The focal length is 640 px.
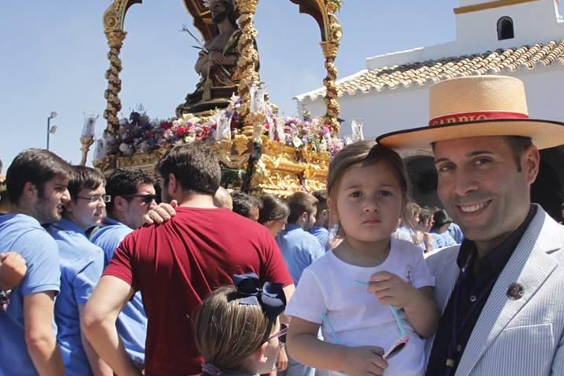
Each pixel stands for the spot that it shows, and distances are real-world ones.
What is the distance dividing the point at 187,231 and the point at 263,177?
4641mm

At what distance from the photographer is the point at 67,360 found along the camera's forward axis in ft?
10.7

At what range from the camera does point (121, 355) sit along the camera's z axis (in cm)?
274

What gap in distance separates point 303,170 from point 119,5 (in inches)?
135

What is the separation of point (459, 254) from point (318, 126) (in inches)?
273

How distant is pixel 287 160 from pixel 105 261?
4527 millimetres

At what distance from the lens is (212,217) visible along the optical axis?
9.54 feet

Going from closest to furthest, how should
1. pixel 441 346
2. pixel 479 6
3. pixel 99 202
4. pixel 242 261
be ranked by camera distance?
pixel 441 346 < pixel 242 261 < pixel 99 202 < pixel 479 6

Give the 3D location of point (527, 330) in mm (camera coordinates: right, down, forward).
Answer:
(638, 370, 1677)

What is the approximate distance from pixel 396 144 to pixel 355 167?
17cm

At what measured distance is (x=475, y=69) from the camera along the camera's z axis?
18.5 metres

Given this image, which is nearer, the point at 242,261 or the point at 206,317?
the point at 206,317

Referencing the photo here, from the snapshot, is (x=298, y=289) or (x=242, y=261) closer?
(x=298, y=289)

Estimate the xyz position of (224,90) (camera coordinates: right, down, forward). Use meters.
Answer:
(-0.77, -1.31, 8.53)

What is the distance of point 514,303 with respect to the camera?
1735 mm

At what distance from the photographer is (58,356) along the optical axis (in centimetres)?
280

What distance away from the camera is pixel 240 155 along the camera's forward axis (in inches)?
296

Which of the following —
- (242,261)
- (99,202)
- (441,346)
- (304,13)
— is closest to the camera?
(441,346)

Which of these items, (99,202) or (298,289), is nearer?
(298,289)

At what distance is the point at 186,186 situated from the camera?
10.0ft

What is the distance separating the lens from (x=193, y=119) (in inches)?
314

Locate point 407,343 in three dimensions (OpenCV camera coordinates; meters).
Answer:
(0.39, 0.48, 2.00)

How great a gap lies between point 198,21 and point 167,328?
25.8 ft
